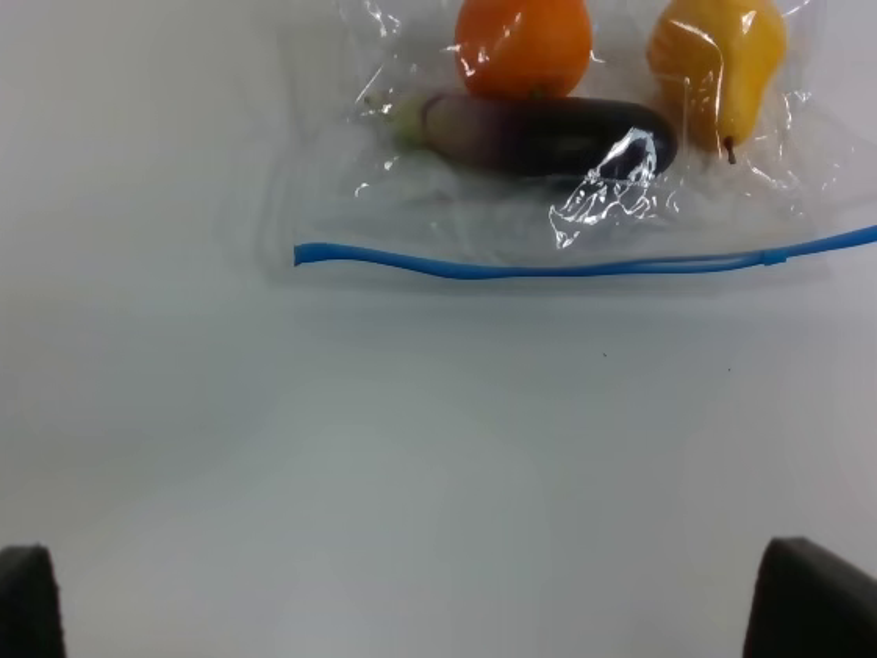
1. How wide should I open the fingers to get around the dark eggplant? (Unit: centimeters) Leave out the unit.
4.3
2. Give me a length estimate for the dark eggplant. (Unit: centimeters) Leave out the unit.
16.1
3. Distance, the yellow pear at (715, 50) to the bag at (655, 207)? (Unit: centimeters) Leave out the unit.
9.0
